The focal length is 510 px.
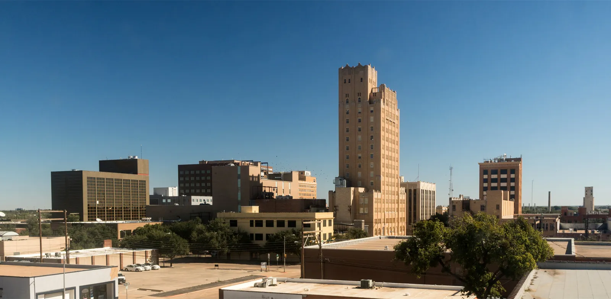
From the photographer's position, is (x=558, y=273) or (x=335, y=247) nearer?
(x=558, y=273)

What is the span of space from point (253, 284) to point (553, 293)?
76.4ft

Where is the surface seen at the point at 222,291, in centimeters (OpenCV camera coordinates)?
(-649, 1108, 3962)

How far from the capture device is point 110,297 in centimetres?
4647

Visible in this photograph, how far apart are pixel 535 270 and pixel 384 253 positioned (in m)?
16.0

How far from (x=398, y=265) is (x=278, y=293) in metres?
21.2

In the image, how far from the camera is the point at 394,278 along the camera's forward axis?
5531 cm

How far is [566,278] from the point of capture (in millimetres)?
42500

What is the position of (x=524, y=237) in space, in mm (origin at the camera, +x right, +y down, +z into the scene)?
(16032, 6446, 37031)

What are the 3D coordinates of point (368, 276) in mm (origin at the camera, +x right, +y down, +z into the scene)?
(7152, 14390, 57344)

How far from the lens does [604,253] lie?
189ft

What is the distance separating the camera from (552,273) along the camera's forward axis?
146 ft

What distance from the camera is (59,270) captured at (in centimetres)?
4597

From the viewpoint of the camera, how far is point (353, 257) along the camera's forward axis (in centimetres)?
5884

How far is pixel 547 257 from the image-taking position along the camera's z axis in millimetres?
39438

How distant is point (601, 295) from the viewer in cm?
3503

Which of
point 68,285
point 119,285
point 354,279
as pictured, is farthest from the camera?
point 119,285

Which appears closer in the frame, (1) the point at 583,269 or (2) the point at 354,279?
(1) the point at 583,269

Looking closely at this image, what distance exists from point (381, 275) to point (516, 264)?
22748 millimetres

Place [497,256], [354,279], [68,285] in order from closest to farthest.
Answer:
[497,256] < [68,285] < [354,279]

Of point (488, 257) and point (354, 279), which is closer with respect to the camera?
point (488, 257)

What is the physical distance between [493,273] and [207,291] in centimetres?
4275

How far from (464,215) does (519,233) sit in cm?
493
